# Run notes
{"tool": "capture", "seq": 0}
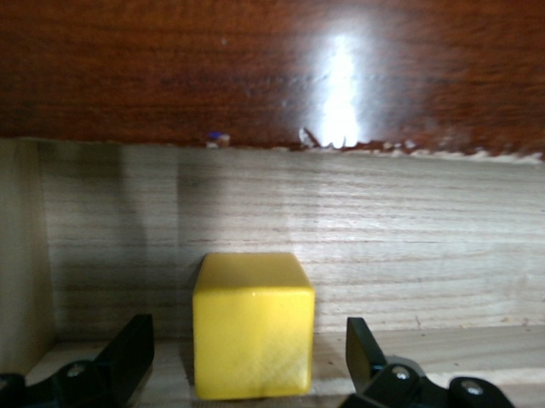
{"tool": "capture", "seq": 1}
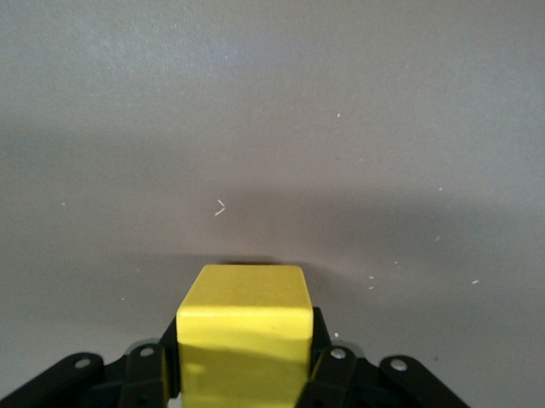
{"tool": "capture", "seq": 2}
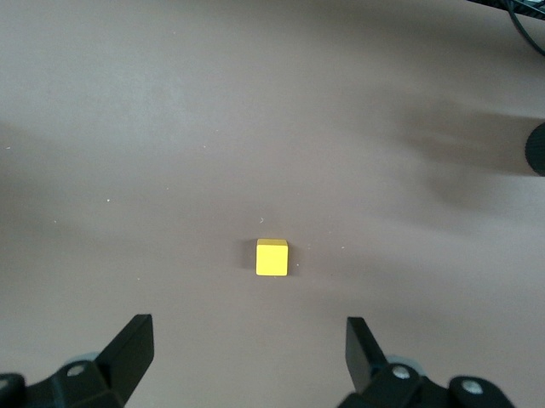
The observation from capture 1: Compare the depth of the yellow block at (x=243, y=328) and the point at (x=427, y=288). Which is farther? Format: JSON {"answer": "point at (x=427, y=288)"}
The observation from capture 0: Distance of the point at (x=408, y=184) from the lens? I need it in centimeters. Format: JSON {"answer_cm": 18.0}
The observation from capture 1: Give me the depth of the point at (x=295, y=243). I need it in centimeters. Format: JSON {"answer_cm": 17.7}
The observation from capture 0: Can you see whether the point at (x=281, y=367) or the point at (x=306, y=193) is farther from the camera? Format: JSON {"answer": "point at (x=306, y=193)"}
